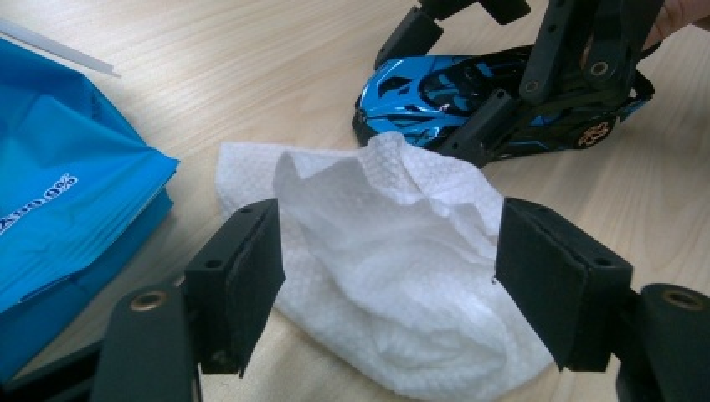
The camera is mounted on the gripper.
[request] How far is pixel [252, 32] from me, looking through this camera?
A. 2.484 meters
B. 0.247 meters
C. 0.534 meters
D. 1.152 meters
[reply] B.
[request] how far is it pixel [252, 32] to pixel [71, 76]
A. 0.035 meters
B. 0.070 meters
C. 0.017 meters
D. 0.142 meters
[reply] D.
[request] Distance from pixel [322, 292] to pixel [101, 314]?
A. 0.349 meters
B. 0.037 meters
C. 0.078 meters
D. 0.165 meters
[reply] C.
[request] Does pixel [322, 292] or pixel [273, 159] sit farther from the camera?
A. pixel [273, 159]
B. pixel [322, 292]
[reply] A.
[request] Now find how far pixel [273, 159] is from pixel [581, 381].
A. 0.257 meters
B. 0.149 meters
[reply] B.
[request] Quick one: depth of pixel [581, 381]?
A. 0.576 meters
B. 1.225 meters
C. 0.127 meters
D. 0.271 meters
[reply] C.
